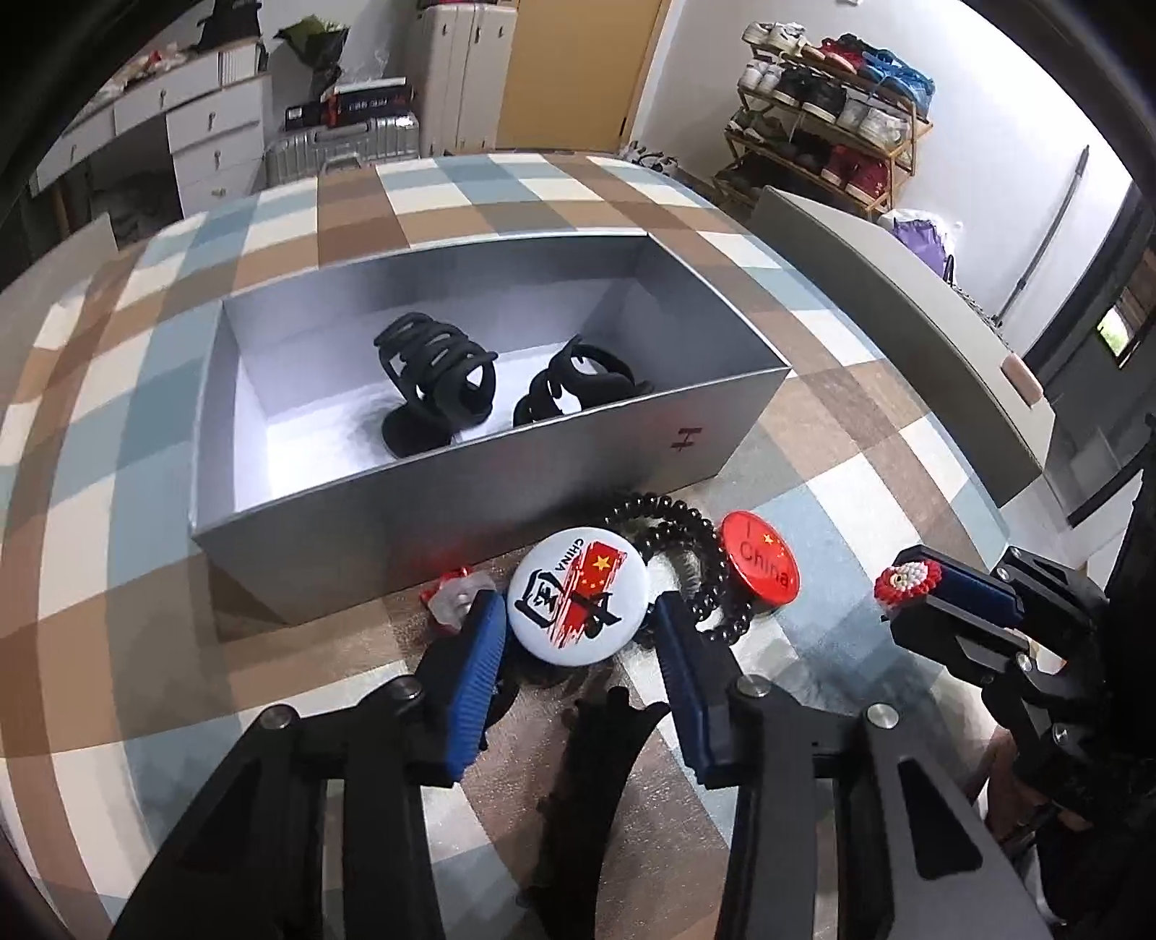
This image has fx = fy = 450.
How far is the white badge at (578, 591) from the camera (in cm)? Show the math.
Actual size ≈ 3.9 cm
Edges: (578, 528), (578, 665)
Size in pixels = 665 − 528 = 137 px
Distance = focal length × actual size ÷ size in pixels = 450 × 3.9 ÷ 137 = 12.8 cm
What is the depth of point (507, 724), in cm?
11.9
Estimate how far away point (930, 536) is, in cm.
20.1
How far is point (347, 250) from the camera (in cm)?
23.7
